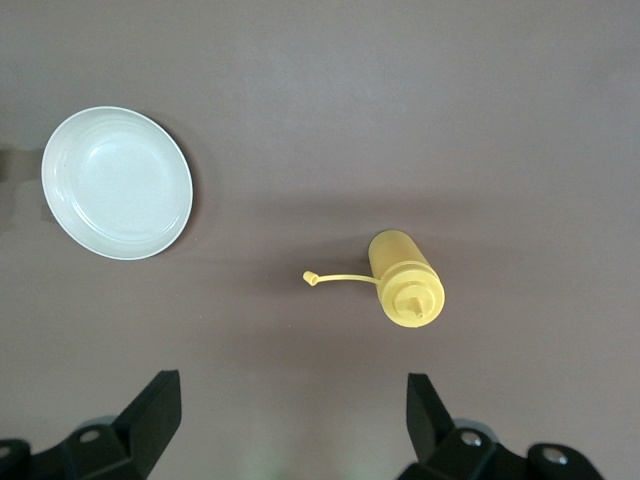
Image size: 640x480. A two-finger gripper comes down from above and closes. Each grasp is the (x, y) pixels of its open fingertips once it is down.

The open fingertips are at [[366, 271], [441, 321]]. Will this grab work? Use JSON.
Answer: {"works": true}

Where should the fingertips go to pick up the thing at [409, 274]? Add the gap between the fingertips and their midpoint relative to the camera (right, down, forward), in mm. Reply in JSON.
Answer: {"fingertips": [[359, 295], [453, 289]], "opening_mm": 88, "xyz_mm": [79, 48, 366]}

